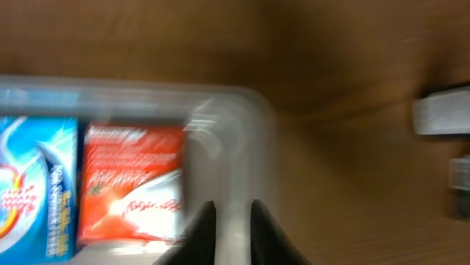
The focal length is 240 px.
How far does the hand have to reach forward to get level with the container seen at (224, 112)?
about 0.132 meters
